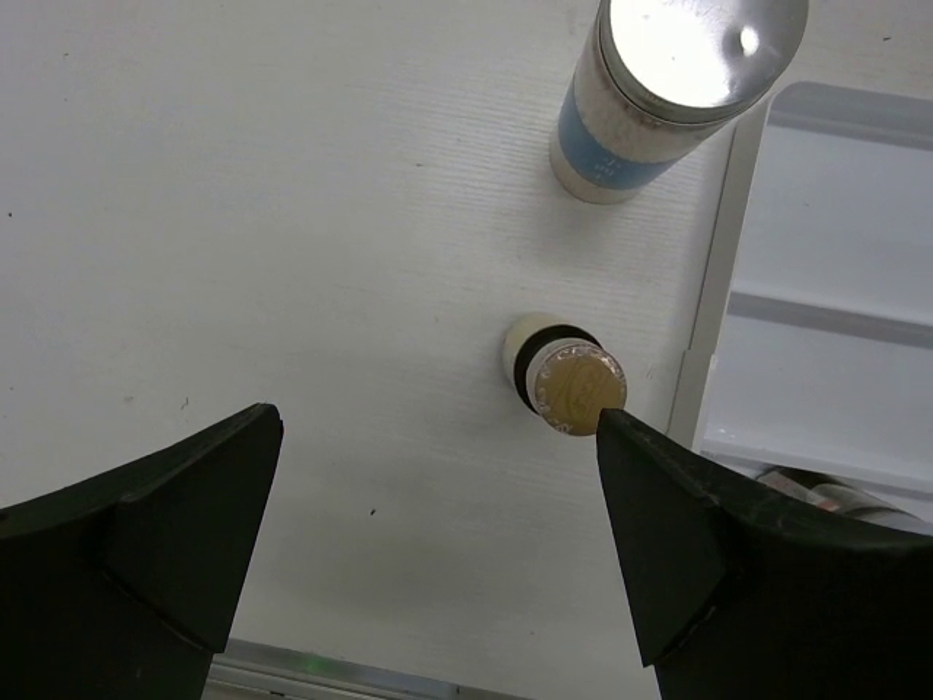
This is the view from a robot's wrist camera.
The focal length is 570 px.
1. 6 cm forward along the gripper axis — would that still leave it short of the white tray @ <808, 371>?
Yes
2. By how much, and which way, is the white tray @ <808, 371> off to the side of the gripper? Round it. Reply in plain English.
Taken left-right from the claw, the white tray @ <808, 371> is located 20 cm right.
